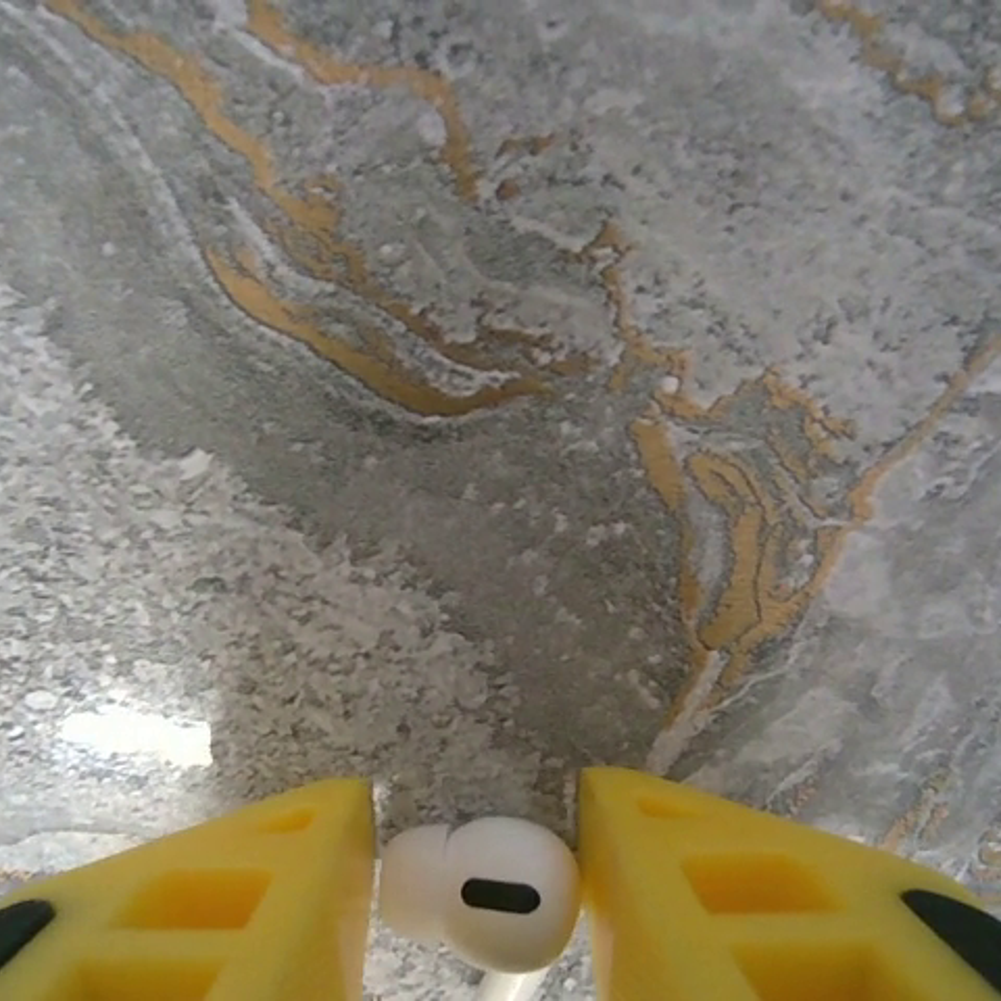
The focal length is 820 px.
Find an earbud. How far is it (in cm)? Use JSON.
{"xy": [489, 887], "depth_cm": 8.4}
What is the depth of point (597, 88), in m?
0.073
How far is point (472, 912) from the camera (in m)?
0.084
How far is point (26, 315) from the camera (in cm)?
7.8
